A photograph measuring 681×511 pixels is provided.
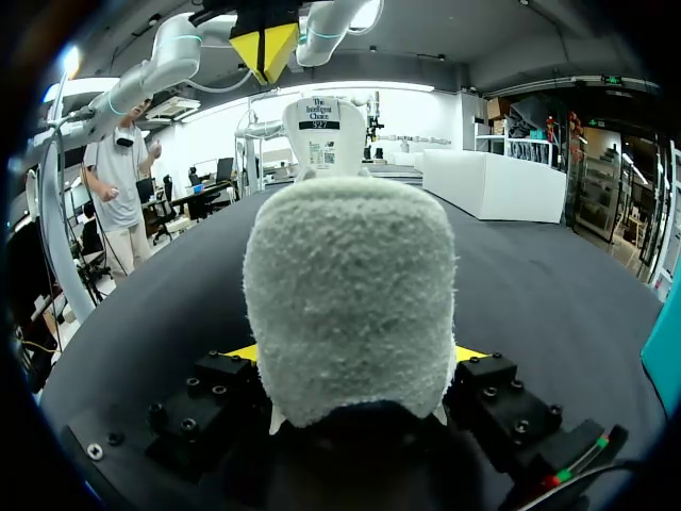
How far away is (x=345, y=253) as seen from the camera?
5.0cm

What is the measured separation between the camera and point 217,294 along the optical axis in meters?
0.203

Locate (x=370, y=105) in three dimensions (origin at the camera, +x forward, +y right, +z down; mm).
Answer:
(1351, 105, -1146)

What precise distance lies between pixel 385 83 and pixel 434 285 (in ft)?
16.975

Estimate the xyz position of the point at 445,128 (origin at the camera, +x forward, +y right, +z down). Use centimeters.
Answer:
(396.4, 193.2, -291.4)

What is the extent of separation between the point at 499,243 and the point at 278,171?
443.3cm

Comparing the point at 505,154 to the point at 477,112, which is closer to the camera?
the point at 505,154

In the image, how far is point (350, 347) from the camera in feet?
0.175

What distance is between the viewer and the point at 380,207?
0.051 m

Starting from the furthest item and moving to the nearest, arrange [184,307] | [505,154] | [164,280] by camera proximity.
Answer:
1. [505,154]
2. [164,280]
3. [184,307]

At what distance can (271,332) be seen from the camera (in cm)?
5.6

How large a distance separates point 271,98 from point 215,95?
1.502m

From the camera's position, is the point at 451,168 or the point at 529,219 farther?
the point at 451,168

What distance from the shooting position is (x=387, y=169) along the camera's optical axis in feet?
4.982

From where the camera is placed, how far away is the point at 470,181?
41.8 cm

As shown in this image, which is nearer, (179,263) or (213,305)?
(213,305)

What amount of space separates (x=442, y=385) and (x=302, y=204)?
0.069 meters

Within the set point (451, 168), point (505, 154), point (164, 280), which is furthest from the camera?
point (505, 154)

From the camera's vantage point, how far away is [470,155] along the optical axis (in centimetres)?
39.3

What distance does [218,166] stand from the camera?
171.4 centimetres

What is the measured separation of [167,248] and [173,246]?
0.058 ft

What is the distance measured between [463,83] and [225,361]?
5756 mm

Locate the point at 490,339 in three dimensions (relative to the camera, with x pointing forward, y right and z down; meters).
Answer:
(0.141, 0.101, 0.058)
